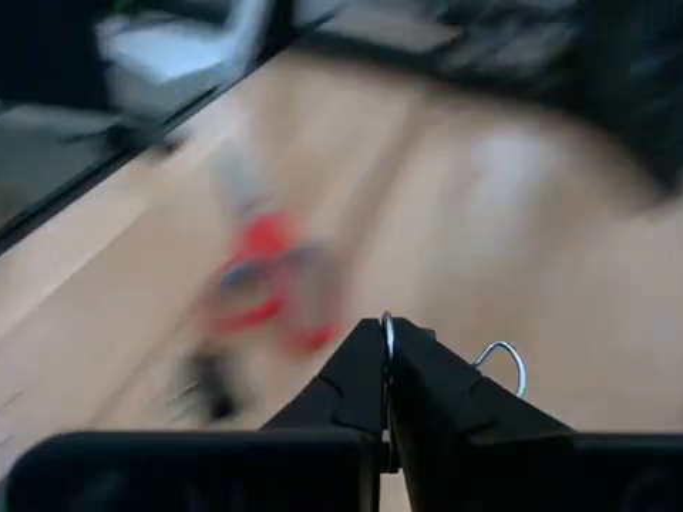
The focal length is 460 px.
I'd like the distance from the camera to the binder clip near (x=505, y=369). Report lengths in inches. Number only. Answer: 9.1
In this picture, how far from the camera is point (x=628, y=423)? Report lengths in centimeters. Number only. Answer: 21.5
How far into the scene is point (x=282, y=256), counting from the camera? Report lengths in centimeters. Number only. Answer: 25.9
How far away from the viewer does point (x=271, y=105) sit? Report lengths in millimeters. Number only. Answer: 414
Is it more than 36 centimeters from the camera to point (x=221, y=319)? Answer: no
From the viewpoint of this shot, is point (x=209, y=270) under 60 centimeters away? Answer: yes
